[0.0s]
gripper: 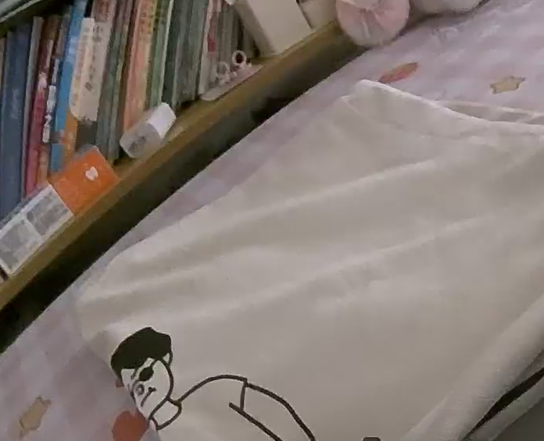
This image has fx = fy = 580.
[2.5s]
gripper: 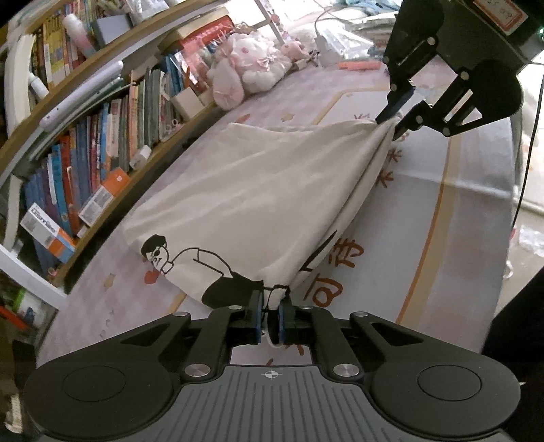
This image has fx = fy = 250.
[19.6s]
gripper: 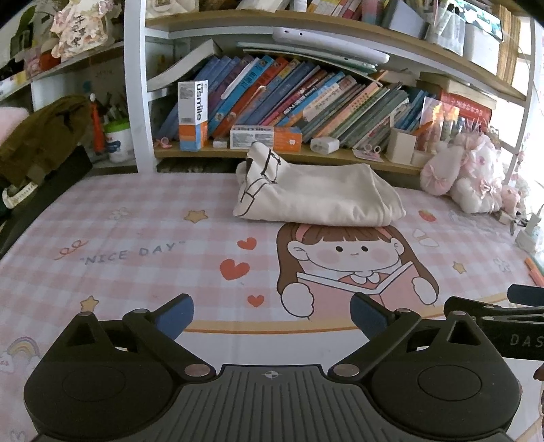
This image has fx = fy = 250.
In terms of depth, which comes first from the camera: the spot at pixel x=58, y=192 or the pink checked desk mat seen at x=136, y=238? pink checked desk mat seen at x=136, y=238
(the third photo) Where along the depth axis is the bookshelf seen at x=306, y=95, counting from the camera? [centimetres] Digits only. 47.8
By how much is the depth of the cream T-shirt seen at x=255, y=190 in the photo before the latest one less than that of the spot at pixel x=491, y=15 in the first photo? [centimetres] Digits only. 25.5
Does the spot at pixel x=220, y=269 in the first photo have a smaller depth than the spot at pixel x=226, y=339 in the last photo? No.
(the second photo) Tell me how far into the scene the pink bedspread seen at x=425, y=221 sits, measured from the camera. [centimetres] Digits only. 17.6
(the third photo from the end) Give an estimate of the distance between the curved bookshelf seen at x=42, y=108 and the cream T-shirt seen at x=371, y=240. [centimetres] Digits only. 43.3
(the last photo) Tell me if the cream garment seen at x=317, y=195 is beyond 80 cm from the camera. No.
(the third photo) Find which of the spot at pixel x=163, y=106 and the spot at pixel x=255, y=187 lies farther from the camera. spot at pixel x=163, y=106
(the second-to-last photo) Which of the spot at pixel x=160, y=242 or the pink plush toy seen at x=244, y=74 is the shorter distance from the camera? spot at pixel x=160, y=242
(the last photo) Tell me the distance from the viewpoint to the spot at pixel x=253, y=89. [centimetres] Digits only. 47.7
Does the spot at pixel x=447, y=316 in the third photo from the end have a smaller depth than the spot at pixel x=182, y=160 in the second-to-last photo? Yes.
